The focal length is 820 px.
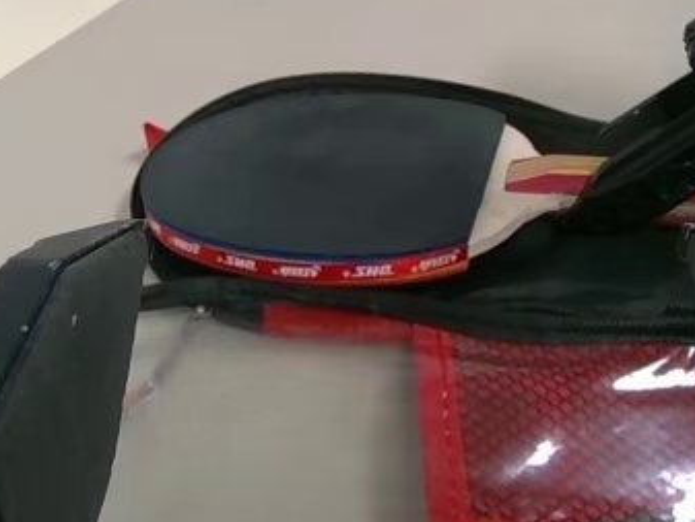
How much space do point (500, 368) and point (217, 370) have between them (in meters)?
0.098

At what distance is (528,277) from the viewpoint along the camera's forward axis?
0.292 m

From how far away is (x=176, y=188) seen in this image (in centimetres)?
34.7

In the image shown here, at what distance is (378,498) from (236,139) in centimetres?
19.3

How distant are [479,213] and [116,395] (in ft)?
0.739

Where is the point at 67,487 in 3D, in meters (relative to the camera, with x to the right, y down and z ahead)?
(-0.025, 0.020, 0.075)

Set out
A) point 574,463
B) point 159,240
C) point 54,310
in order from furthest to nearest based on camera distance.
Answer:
point 159,240 → point 574,463 → point 54,310

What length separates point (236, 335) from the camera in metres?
0.304

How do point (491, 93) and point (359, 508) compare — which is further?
point (491, 93)

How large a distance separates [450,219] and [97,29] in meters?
0.354

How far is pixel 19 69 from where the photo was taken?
0.515 meters

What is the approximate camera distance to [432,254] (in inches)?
11.40

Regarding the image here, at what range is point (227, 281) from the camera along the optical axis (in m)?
0.307

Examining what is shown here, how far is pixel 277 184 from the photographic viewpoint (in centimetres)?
34.2

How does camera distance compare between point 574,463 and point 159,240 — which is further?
point 159,240

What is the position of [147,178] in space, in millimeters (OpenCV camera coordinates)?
(-87, -36, 356)

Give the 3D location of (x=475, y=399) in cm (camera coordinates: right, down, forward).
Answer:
(3.8, 4.1, 25.2)

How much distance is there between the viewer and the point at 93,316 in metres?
0.083

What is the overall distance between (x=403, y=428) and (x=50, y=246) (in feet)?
0.623

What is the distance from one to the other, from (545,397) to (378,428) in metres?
0.052

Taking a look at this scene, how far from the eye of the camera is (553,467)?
0.235m

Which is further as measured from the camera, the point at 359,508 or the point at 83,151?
the point at 83,151

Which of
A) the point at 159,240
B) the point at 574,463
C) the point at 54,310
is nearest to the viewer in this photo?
the point at 54,310
